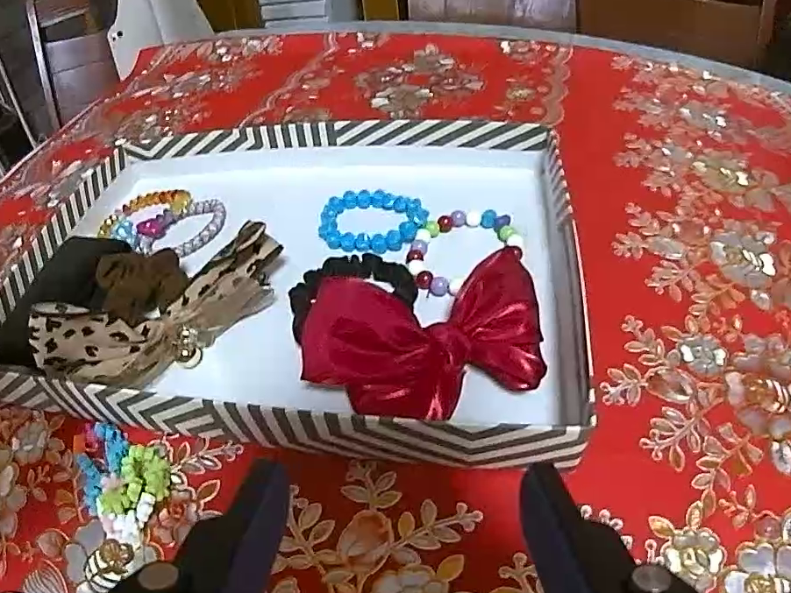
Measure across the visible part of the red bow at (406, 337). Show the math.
True size ≈ 10.8 cm
Endpoints: (298, 344), (541, 329)
Size in pixels = √((541 - 298)² + (344 - 329)²) = 243 px
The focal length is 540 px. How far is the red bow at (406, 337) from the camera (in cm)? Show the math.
Depth = focal length × true size / size in pixels = 540 × 10.8 / 243 = 24.0 cm
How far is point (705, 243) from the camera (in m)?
0.29
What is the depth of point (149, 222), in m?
0.33
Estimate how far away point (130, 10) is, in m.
0.84
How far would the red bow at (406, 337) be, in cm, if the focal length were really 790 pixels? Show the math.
Depth = focal length × true size / size in pixels = 790 × 10.8 / 243 = 35.1 cm
